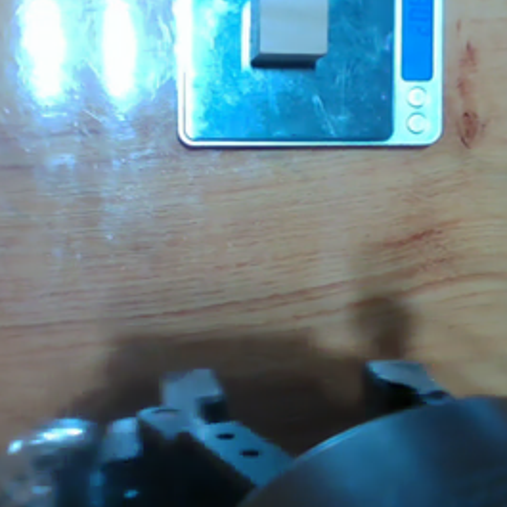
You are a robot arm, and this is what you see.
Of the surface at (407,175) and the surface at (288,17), the surface at (407,175) is lower.
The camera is 43 centimeters above the tabletop.
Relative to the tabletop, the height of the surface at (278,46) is 5 centimeters.
